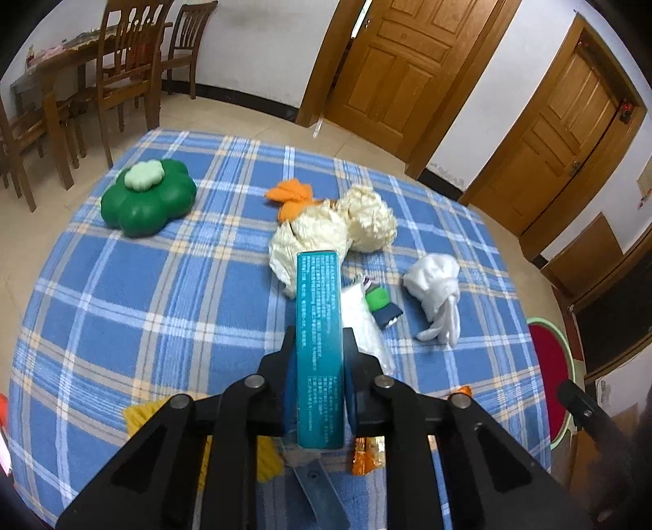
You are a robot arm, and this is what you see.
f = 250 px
which of the orange wrapper and the counter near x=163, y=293 does the camera see from farther away
a. the orange wrapper
b. the counter
Answer:
b
How wide is the teal box, so I know how far to open the claw? Use cm.
Answer:
2.0 cm.
So how far away from us is the green flower-shaped container in this picture?
a. 16.4 cm
b. 9.2 cm
Answer:
a
Tell me the distance from the camera to the white bundled cloth.
a. 4.4 cm
b. 38.0 cm
c. 18.5 cm
d. 9.0 cm
Answer:
c
In the actual world, the orange wrapper near x=369, y=453 is how far from the white plastic bag near x=367, y=326?
a. 8.4 cm
b. 4.3 cm
Answer:
a
How far into the scene is the teal box, counting from the camera?
a. 25.3 cm
b. 15.9 cm
c. 6.3 cm
d. 10.0 cm
Answer:
d
